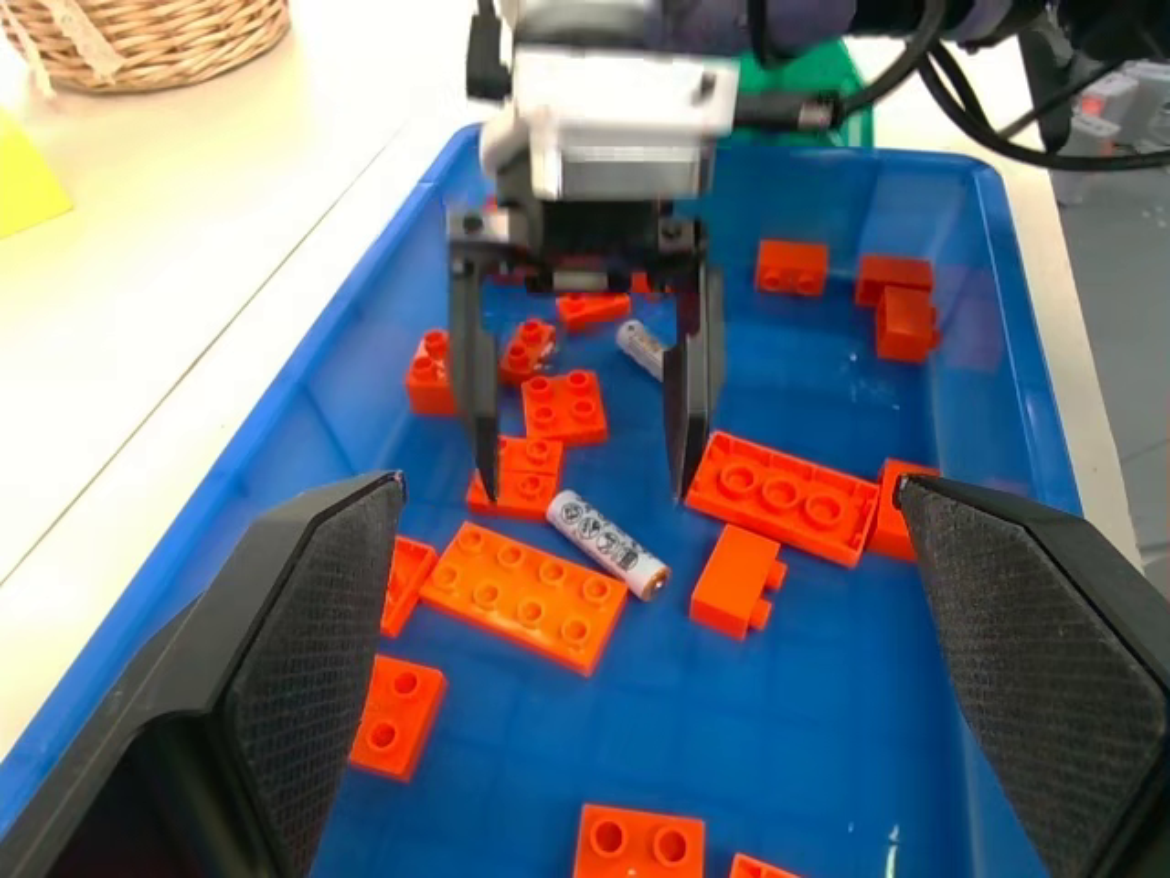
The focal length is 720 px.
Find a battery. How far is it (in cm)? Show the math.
Pixel: (595, 535)
Endpoints: (552, 501), (659, 587)
Span in pixels = sqrt((659 - 552)^2 + (587 - 501)^2) = 137 px
True span: about 4.6 cm
Depth = focal length * true span / span in pixels = 720 * 4.6 / 137 = 24.2 cm
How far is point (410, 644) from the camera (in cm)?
22.3
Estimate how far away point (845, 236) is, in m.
0.319
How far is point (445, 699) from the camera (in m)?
0.212
